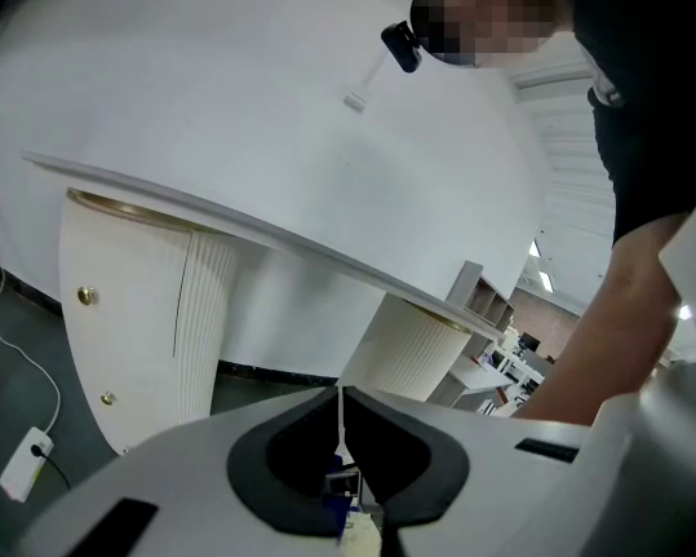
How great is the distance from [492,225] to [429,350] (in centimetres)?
113.4

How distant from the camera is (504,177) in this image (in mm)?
1045

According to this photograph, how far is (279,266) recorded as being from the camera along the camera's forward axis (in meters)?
0.738

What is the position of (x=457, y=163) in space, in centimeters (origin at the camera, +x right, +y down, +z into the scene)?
(57.8, -61.0, 88.2)

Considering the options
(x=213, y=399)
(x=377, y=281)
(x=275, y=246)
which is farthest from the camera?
(x=213, y=399)

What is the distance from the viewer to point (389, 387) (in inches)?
19.46

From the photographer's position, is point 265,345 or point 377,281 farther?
point 265,345

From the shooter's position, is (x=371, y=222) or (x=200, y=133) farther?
(x=371, y=222)

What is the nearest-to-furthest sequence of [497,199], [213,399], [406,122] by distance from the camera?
[213,399] < [406,122] < [497,199]

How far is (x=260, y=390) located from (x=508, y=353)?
3302mm

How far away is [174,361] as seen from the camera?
10.36 inches

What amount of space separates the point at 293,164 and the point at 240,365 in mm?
897

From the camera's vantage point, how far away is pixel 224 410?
24.11 inches

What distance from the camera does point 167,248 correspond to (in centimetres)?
20.1

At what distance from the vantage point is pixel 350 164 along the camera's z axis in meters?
0.715

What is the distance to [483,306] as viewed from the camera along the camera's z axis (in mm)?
1152

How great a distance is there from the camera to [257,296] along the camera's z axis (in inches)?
29.09

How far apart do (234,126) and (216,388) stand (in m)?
1.054

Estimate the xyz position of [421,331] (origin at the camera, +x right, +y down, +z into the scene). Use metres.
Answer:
(0.183, 0.129, 0.455)

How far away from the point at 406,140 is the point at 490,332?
2.705 feet

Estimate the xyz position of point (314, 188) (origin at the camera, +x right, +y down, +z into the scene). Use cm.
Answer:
(-12.4, -34.4, 69.8)

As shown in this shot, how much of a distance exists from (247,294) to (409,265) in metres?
0.767

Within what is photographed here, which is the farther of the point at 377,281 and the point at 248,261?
the point at 248,261
